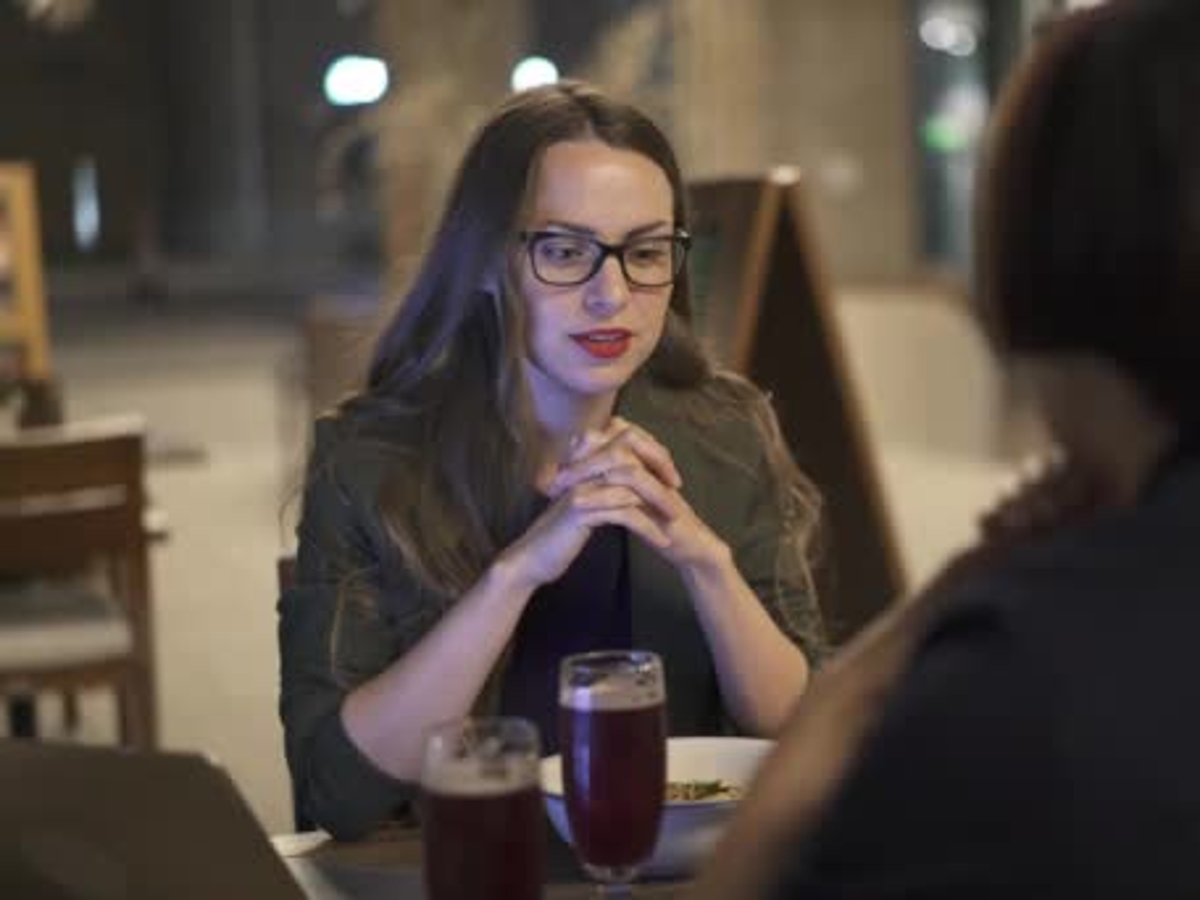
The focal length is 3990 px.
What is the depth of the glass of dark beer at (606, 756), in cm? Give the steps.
Edges: (614, 649), (614, 893)
True span ≈ 17.3 cm
Apparent span = 893 − 649 = 244 px
Distance = focal length × true span ÷ apparent span = 3990 × 17.3 ÷ 244 = 282.9 cm
